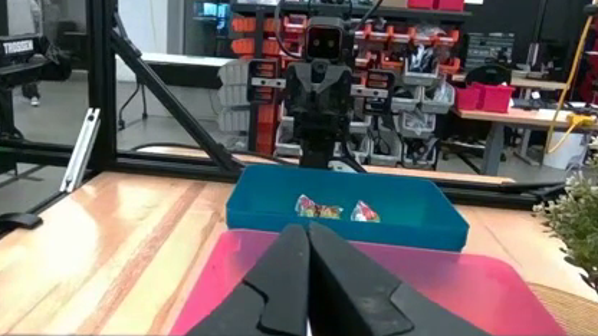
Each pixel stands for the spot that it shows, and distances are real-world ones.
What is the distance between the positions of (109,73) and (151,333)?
48.1cm

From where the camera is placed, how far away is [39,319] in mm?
373

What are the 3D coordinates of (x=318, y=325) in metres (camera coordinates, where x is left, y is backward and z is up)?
(-0.003, -0.089, -0.030)

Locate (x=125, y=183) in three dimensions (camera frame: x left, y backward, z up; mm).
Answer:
(273, -709, -24)

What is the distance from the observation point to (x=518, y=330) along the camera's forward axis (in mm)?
360

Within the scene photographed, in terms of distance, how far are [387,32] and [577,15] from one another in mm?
2629

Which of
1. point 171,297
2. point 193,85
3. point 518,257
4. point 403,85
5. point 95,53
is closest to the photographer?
point 171,297

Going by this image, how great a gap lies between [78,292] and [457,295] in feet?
1.12

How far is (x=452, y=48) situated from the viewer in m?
2.15

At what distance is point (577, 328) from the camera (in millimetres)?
451

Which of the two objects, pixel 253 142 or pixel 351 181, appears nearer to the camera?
pixel 351 181

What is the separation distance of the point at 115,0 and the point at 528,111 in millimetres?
2116

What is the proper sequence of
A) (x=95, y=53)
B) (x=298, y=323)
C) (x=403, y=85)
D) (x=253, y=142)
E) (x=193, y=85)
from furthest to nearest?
1. (x=193, y=85)
2. (x=253, y=142)
3. (x=403, y=85)
4. (x=95, y=53)
5. (x=298, y=323)

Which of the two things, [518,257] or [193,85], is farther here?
[193,85]

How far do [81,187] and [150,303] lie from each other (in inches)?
13.40

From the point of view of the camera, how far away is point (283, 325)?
6.1 centimetres

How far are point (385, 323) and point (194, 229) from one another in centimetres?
53.7

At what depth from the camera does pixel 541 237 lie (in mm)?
659

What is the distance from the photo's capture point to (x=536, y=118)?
212.9 centimetres

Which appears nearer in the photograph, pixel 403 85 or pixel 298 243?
pixel 298 243

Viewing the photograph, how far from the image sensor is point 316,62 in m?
0.57

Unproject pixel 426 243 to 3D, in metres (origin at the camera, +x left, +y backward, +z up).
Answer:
(-0.125, -0.478, -0.075)

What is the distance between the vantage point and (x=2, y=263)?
0.45m
